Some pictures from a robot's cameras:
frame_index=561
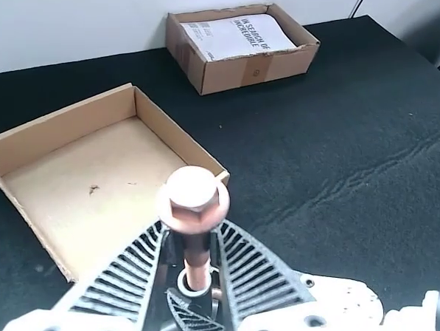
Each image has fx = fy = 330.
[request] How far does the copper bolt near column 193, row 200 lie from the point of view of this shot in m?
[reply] About 0.093 metres.
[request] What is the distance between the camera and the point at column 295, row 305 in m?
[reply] About 0.081 metres.
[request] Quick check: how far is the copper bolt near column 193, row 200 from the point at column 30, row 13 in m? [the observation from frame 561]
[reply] About 0.369 metres.
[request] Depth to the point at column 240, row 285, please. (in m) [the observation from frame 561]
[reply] About 0.089 metres.
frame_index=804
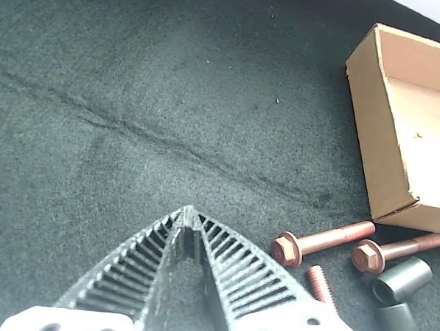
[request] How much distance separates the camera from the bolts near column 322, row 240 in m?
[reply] About 0.184 metres.
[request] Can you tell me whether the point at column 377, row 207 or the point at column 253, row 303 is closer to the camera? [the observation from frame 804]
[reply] The point at column 253, row 303.
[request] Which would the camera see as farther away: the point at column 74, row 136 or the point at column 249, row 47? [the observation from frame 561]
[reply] The point at column 249, row 47.
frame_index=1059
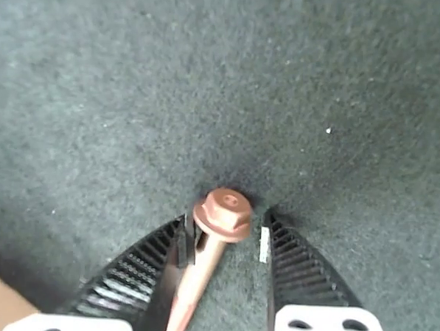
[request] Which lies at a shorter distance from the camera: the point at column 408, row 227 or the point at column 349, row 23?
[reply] The point at column 349, row 23.
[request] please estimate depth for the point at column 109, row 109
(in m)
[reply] About 0.133 metres.
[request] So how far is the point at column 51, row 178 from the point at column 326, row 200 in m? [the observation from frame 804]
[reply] About 0.158 metres.
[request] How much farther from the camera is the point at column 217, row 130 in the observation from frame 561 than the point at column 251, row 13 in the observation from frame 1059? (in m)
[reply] 0.289 metres.
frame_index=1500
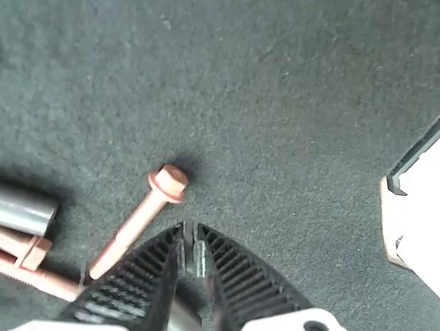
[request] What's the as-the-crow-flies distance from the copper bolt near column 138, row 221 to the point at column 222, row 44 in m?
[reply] About 0.094 metres.
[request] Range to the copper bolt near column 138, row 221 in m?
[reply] About 0.169 metres.
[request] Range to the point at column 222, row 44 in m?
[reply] About 0.141 metres.
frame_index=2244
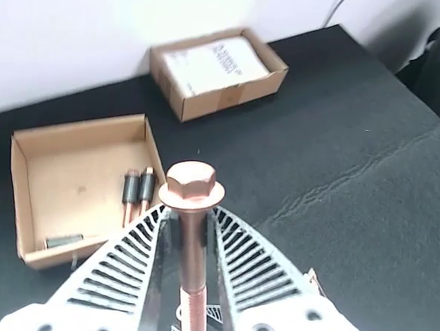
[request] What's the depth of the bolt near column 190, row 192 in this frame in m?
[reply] About 0.118 metres.
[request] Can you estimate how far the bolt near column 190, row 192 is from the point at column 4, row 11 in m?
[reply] About 0.448 metres.
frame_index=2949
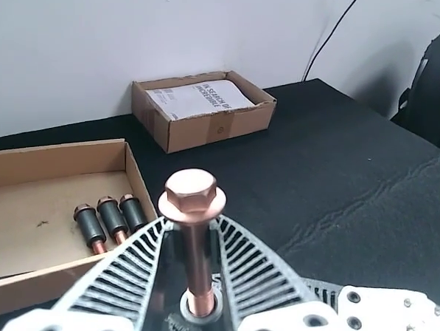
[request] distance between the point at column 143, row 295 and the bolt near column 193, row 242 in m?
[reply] About 0.031 metres.
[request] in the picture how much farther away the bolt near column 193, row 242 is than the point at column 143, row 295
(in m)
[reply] About 0.028 metres.
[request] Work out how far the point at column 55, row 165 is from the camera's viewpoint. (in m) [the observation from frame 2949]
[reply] About 0.352 metres.
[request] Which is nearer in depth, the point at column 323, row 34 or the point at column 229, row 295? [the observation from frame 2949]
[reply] The point at column 229, row 295.
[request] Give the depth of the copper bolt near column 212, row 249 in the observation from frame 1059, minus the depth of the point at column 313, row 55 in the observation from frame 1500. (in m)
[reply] -0.021 metres.
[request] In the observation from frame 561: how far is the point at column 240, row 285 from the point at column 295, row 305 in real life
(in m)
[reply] About 0.015 metres.
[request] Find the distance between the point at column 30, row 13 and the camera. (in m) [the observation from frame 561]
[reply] About 0.356 metres.
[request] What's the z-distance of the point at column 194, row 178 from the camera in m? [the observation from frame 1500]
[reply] About 0.169 metres.
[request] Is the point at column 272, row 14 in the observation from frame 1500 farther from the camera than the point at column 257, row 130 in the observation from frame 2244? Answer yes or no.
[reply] No.
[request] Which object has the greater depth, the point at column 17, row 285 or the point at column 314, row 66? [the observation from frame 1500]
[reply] The point at column 17, row 285.
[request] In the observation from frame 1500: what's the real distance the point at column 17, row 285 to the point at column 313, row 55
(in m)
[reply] About 0.198 metres.
